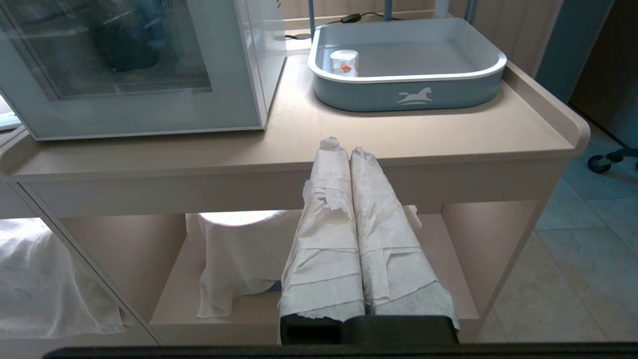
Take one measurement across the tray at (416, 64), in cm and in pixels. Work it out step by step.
Physical size ≈ 32.6 cm
Edges: (310, 69), (506, 60)
Size in pixels = √((506 − 310)² + (69 − 60)²) = 196 px
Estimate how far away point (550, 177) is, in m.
0.49
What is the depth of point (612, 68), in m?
1.79
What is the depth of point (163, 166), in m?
0.47
